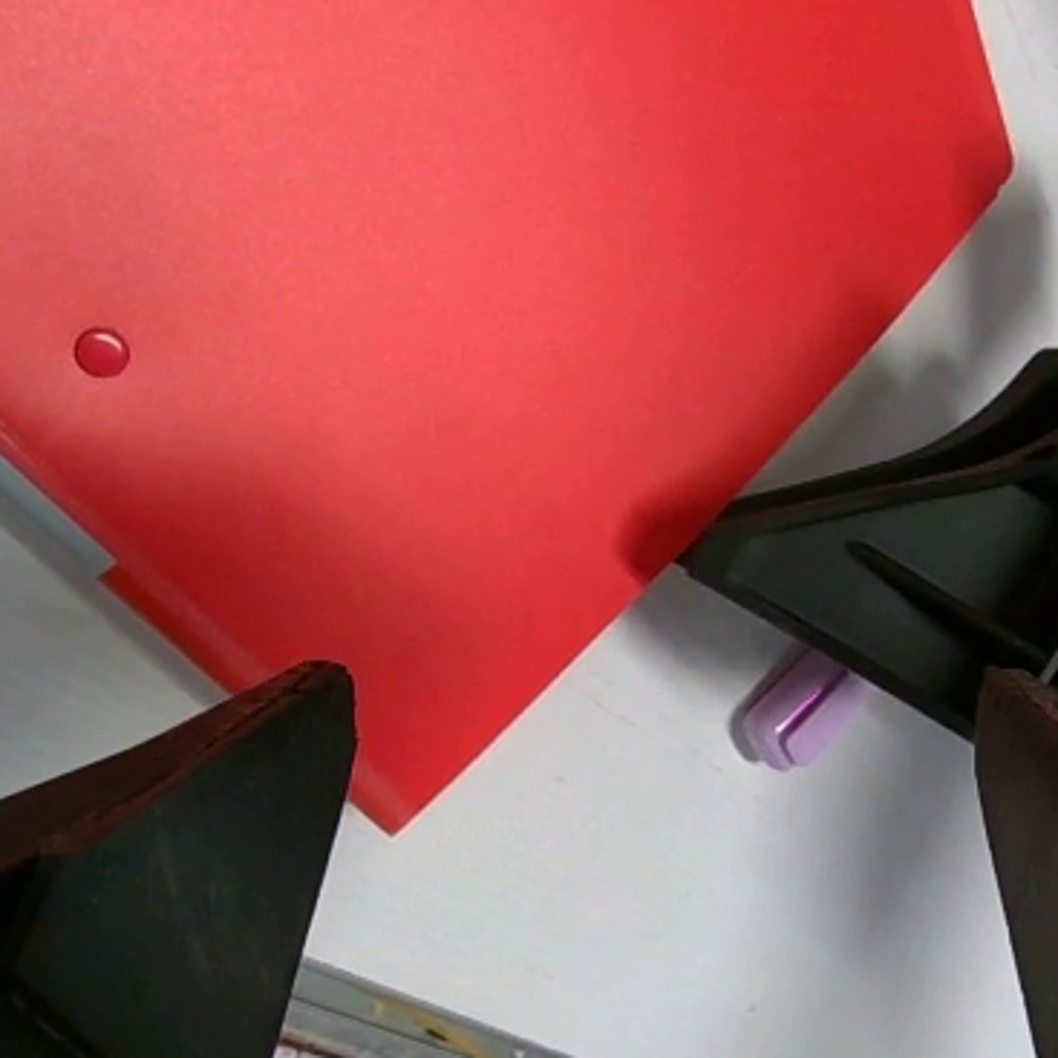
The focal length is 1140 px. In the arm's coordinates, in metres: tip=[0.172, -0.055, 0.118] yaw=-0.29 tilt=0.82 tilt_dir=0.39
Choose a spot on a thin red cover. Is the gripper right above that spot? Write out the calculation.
Thin red cover: at (485, 194)
Going straight down, the gripper lands at: (358, 501)
Error right in the picture: about 0.034 m
Error up in the picture: about 0.054 m
Picture right, in the arm's axes = (cos(yaw), sin(yaw)) = (cos(-0.29), sin(-0.29)) = (0.958, -0.286)
Picture up, in the arm's axes = (-sin(yaw), cos(yaw)) = (0.286, 0.958)
Move = error right * picture right + error up * picture up = 0.034 * (0.958, -0.286) + 0.054 * (0.286, 0.958) = (0.048, 0.042) m
New position = tip + move = (0.172, -0.055) + (0.048, 0.042) = (0.220, -0.013) m
Distance to move = sqrt(0.048^2 + 0.042^2) = 0.064 m
Lined up (within 0.02 m)? 0.064 >= 0.02, so no
